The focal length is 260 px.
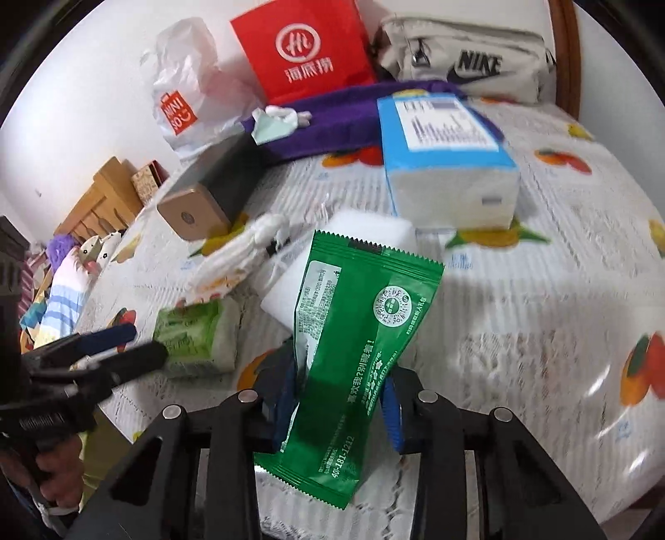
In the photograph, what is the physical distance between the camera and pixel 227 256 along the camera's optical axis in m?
0.180

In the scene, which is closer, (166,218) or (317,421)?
(317,421)

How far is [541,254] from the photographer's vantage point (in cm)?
13.7

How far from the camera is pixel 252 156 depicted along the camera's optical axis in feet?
0.884

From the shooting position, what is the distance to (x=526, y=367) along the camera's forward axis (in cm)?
10.3

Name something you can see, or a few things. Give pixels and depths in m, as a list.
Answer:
- white sponge block (367, 226): 0.135 m
- dark green sachet (353, 345): 0.097 m

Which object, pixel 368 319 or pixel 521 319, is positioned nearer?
pixel 368 319

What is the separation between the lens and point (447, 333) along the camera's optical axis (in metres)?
0.129

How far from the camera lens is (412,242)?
0.132 m

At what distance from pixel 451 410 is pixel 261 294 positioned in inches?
5.76

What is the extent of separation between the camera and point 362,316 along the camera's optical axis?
9.7cm

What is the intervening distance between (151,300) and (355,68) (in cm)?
49.6

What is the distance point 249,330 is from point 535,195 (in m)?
0.261

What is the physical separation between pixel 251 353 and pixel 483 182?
0.185 meters

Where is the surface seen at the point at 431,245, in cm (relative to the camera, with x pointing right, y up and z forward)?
(6.5, 2.6, 16.8)

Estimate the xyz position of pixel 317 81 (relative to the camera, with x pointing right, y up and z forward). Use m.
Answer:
(-0.041, 0.391, 0.384)

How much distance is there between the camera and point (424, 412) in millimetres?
70

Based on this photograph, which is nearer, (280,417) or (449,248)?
(280,417)
